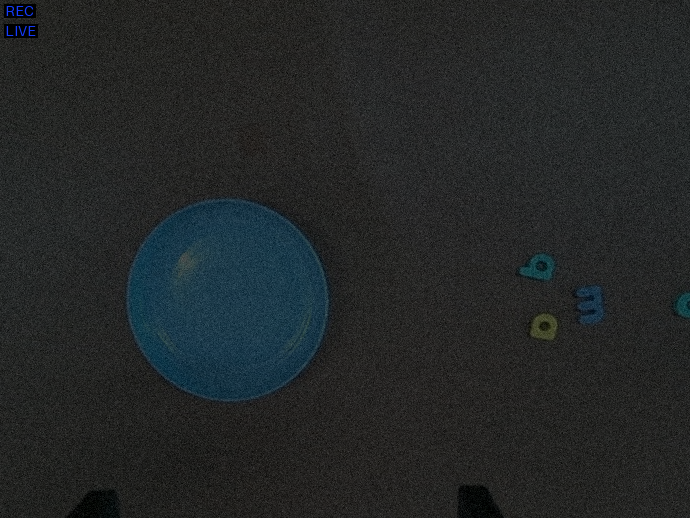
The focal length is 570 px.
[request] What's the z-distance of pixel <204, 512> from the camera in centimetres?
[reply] 58.7 cm.
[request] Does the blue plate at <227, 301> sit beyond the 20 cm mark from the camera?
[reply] Yes.
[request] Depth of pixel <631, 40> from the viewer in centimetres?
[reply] 55.9 cm.
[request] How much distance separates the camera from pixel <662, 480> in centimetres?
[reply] 58.3 cm.
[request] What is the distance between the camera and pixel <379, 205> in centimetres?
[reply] 56.9 cm.
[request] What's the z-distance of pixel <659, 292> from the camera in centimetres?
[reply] 57.2 cm.
